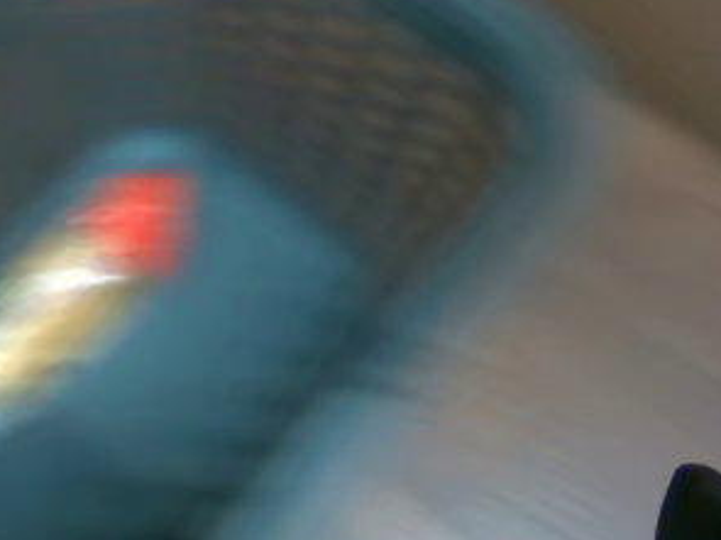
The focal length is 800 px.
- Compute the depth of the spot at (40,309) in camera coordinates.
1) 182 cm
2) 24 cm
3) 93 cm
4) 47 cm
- 4
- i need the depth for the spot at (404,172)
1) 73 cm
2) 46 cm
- 2
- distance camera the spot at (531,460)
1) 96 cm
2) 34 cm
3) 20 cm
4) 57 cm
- 4
